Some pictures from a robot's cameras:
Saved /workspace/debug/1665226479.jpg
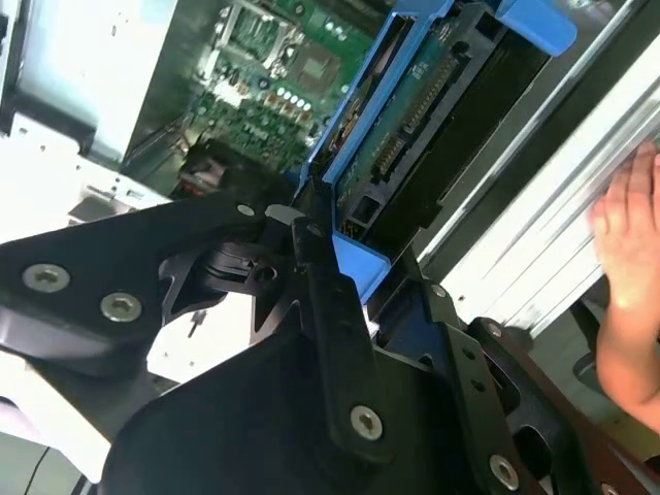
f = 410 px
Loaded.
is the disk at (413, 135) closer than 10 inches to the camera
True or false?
True.
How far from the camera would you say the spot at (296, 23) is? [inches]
15
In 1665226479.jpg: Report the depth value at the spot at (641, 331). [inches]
21
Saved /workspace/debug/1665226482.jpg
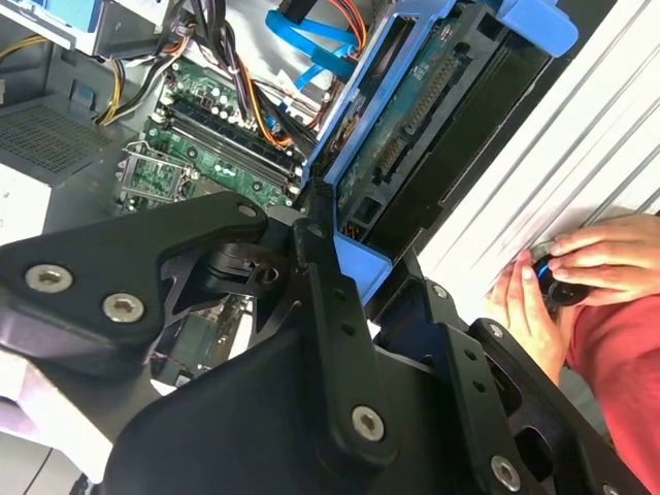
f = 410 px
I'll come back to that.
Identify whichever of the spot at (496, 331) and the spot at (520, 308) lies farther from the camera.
spot at (520, 308)
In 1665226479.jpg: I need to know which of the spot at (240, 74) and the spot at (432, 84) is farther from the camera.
spot at (240, 74)
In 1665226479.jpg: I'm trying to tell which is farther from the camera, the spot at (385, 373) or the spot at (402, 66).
spot at (402, 66)
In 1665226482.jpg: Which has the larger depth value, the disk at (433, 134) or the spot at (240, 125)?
spot at (240, 125)
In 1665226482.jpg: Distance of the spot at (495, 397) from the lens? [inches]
3
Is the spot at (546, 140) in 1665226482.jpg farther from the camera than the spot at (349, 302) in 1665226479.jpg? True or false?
True.
